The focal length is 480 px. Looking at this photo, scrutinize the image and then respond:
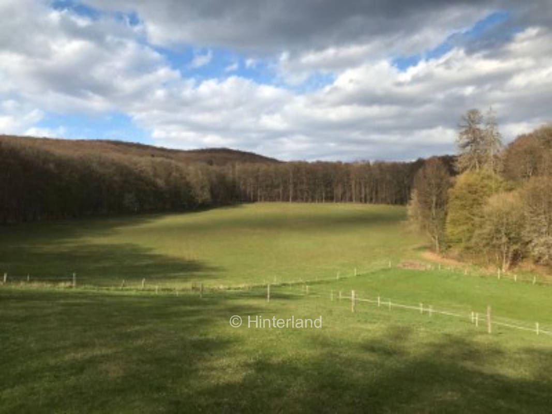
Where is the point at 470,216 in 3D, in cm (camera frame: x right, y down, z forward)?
(2949, 145, 7350)

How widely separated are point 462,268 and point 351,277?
16786mm

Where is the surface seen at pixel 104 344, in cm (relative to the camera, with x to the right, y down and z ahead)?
(-615, 494, 1742)

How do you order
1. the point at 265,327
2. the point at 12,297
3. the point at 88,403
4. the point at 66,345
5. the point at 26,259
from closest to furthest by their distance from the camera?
1. the point at 88,403
2. the point at 66,345
3. the point at 265,327
4. the point at 12,297
5. the point at 26,259

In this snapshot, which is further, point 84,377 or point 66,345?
point 66,345

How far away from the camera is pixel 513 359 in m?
20.6

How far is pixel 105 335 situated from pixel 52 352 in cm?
292

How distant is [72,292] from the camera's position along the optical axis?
34.3m

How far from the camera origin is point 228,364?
15.7 metres

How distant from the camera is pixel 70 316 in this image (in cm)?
2223

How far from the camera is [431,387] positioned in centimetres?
1499

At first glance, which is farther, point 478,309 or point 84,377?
point 478,309

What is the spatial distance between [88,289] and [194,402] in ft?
103

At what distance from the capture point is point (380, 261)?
247 ft

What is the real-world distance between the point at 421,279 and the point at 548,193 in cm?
2058

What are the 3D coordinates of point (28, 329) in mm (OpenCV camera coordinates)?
(-9688, 4803, 18953)

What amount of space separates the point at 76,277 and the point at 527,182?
6251cm

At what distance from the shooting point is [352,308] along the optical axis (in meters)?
34.5

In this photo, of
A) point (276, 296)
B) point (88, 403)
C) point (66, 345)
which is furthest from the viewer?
point (276, 296)

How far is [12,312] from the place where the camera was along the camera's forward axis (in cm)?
2197

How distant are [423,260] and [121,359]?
64.9m

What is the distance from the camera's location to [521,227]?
64.6 metres

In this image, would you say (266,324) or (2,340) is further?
(266,324)
